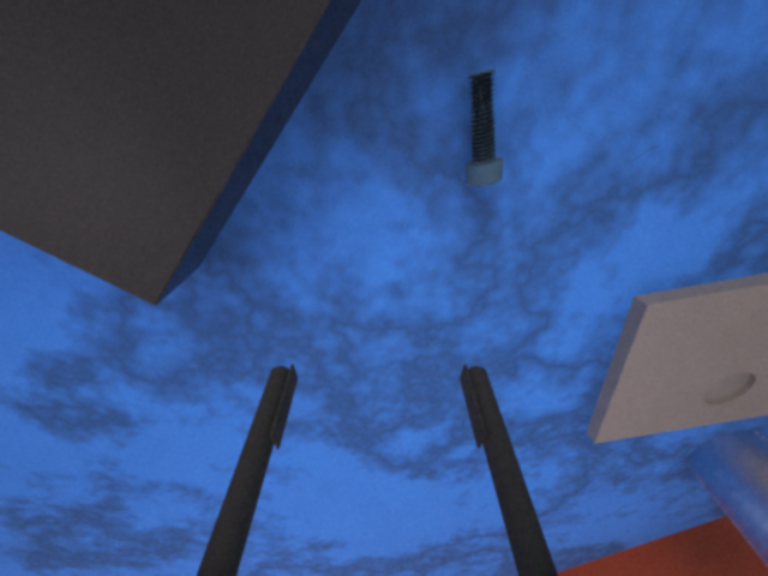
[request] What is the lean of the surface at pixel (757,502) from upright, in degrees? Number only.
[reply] 8
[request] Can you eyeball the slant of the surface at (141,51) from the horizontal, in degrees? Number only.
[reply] 0
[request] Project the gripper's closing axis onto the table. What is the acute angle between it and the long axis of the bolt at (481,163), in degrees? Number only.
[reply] 78
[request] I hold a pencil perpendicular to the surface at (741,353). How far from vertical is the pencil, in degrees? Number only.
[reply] 0
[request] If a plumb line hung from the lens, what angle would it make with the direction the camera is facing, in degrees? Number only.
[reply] 31
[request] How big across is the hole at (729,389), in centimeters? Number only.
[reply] 2.8
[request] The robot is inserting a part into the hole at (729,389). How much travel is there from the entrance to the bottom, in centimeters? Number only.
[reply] 0.3
